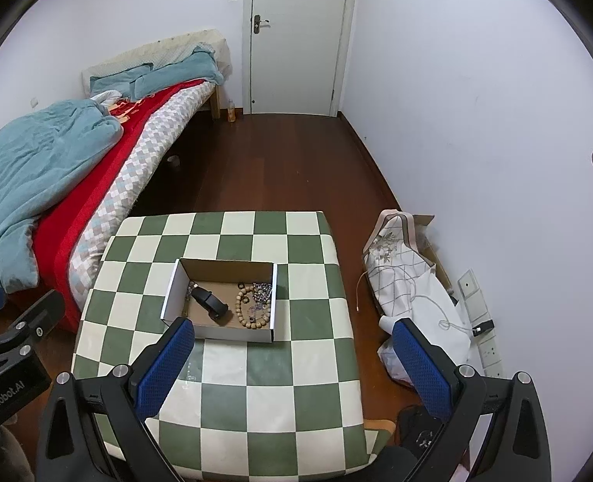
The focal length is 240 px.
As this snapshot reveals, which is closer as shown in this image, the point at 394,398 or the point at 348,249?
the point at 394,398

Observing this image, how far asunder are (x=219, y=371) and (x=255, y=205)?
1.010 m

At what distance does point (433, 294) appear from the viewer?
29.40 inches

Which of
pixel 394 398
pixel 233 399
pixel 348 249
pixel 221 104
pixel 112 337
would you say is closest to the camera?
pixel 233 399

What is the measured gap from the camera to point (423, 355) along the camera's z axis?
7.7 centimetres

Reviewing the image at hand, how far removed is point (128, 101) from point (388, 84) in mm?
1867

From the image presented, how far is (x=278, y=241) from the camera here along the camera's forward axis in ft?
1.734

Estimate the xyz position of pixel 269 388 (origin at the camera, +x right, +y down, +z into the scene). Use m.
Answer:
(-0.043, 0.237, 0.331)

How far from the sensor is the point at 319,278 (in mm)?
476

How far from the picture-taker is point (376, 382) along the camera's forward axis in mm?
726

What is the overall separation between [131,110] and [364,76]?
5.574ft

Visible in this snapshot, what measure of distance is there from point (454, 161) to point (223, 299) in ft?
3.076

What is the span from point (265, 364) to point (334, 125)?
2.214 metres

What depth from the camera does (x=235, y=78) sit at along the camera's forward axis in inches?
71.07

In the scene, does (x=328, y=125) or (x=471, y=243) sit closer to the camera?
(x=471, y=243)

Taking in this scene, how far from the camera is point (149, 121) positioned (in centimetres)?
90.8

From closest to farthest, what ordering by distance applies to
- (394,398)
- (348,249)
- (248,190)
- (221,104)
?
(394,398) < (348,249) < (248,190) < (221,104)

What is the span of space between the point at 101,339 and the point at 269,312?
362 mm

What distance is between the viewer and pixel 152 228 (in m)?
0.525

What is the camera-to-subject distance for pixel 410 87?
3.139 ft

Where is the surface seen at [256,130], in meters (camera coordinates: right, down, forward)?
(-0.342, -0.959, 1.885)

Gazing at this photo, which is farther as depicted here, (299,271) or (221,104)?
(221,104)

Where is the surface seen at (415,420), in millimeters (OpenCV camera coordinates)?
(437, 640, 597)
